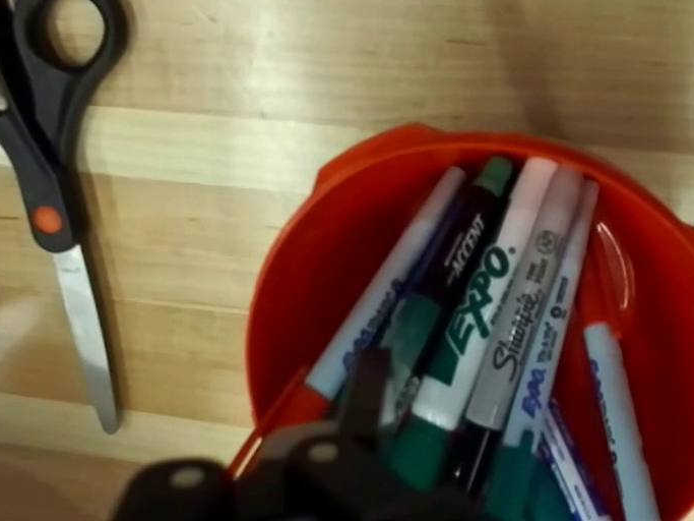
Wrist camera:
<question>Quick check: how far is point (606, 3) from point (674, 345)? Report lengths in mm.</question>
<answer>112</answer>
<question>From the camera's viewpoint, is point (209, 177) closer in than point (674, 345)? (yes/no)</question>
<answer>no</answer>
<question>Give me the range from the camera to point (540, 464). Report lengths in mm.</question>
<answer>211</answer>
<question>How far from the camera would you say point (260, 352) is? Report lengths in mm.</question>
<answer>219</answer>
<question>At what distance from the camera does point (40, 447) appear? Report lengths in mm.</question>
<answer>358</answer>
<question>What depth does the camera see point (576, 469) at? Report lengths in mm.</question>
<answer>205</answer>
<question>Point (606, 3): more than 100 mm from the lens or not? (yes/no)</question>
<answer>yes</answer>
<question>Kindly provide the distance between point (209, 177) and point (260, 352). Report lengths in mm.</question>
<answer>99</answer>
